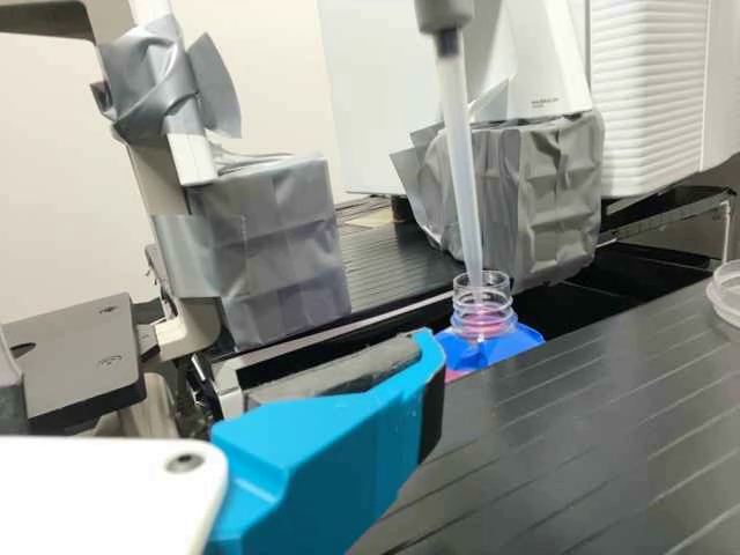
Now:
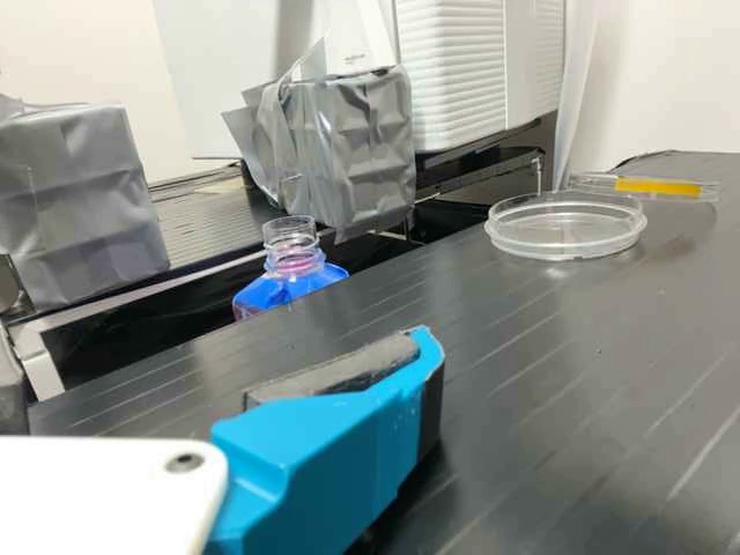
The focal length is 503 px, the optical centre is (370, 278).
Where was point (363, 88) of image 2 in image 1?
[556, 134]
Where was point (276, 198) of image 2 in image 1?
[439, 239]
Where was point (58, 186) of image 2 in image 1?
[265, 235]
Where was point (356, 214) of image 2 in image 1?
[535, 264]
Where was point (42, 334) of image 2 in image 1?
[237, 371]
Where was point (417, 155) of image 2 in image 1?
[603, 201]
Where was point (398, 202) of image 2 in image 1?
[578, 252]
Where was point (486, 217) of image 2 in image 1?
[653, 261]
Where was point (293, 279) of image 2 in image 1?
[481, 339]
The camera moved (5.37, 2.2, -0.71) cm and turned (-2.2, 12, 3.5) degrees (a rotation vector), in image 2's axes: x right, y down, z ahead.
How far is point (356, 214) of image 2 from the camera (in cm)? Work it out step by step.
In image 1: (535, 264)
Lens distortion: small
With the camera's turn undone = (535, 264) rotated by (2.2, -12, -3.5) degrees = (423, 239)
Shift in x = 423 - 356 = 67 px
Pixels from centre = 423 - 370 = 53 px
Depth = (focal length * move right - pixels from centre * move ahead) / shift = (503 * 5.37 - 53 * (-0.71)) / 67 = (2701.11 - (-37.63)) / 67 = 2738.74 / 67 = 40.9 cm
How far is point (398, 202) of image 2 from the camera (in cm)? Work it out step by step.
In image 1: (578, 252)
Lens distortion: small
With the camera's turn undone = (578, 252) rotated by (2.2, -12, -3.5) degrees = (461, 226)
Shift in x = 461 - 398 = 63 px
Pixels from centre = 461 - 370 = 91 px
Depth = (focal length * move right - pixels from centre * move ahead) / shift = (503 * 5.37 - 91 * (-0.71)) / 63 = (2701.11 - (-64.61)) / 63 = 2765.72 / 63 = 43.9 cm
